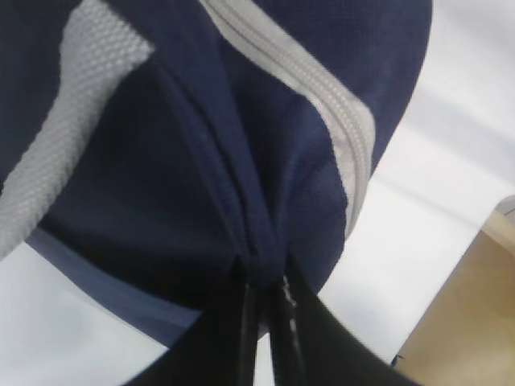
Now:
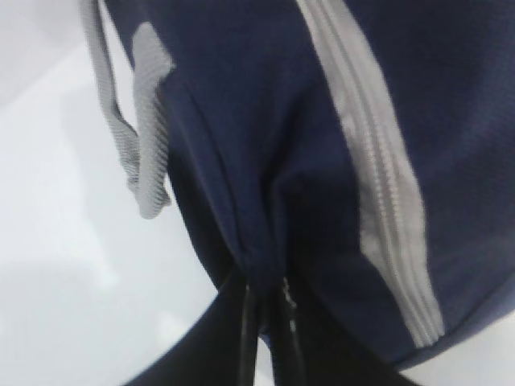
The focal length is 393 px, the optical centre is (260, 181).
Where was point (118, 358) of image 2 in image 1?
out of view
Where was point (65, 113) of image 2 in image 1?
out of view
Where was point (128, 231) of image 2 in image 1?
out of view
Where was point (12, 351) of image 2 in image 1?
out of view
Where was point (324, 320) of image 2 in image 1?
on the gripper
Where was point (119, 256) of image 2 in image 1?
out of view
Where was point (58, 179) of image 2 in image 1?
out of view
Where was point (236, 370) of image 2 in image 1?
on the gripper
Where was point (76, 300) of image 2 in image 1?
out of view
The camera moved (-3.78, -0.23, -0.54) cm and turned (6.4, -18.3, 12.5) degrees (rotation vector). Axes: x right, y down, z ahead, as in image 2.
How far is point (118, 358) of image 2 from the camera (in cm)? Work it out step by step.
In image 1: out of view, so can't triangulate
Depth by eye ≈ 26.5 cm
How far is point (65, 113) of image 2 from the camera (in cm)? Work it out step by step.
In image 1: out of view, so can't triangulate
Depth by eye ≈ 40.8 cm
